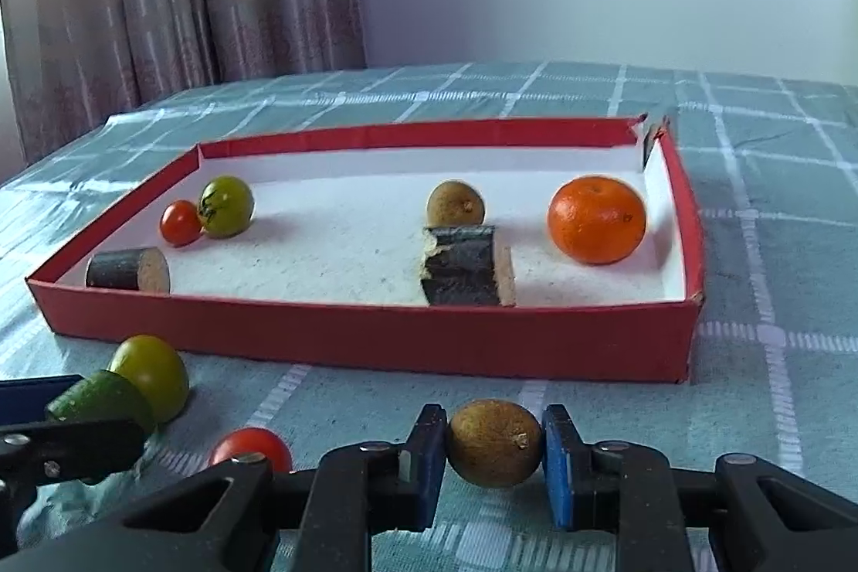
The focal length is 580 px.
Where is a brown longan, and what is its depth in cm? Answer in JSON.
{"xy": [496, 443], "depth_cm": 12.9}
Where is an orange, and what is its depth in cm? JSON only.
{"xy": [596, 220], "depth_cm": 25.2}
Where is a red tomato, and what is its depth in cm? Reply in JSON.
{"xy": [181, 223], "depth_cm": 30.6}
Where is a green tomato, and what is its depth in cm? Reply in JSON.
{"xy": [227, 205], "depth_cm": 30.3}
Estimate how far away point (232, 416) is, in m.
0.197
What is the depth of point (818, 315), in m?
0.222
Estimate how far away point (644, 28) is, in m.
1.055
